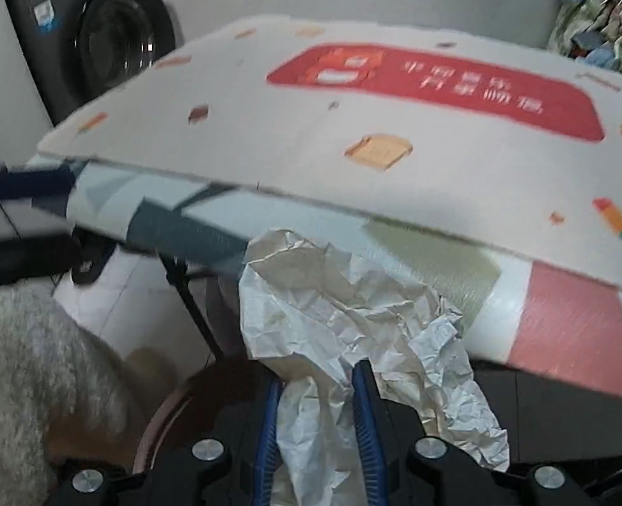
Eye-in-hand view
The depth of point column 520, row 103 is 34.3 centimetres.
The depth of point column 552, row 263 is 19.6 centimetres.
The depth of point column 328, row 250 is 14.7 centimetres.
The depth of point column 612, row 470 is 47.0 centimetres.
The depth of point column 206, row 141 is 33.4 centimetres.
